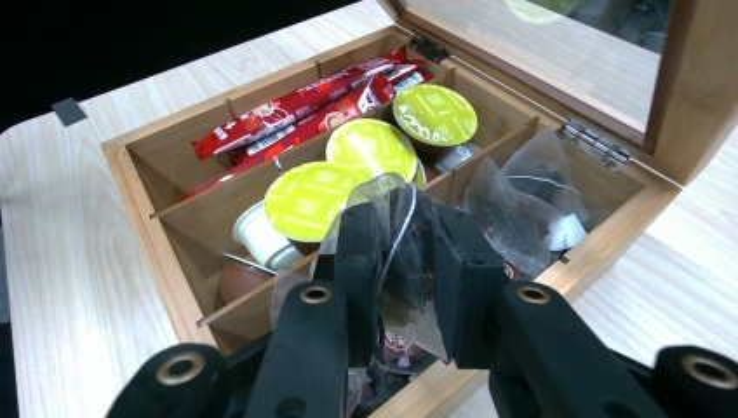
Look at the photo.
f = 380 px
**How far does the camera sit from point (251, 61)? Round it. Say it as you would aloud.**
forty-two centimetres

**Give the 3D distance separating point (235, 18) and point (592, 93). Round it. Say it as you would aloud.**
fifty-six centimetres

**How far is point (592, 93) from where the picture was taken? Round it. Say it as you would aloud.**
nineteen centimetres

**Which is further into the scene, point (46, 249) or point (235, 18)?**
point (235, 18)

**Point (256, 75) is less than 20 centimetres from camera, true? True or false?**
false

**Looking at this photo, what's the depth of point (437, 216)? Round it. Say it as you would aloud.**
nine centimetres

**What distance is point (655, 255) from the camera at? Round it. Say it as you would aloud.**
twenty-five centimetres

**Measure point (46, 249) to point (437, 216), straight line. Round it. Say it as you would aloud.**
thirty-one centimetres

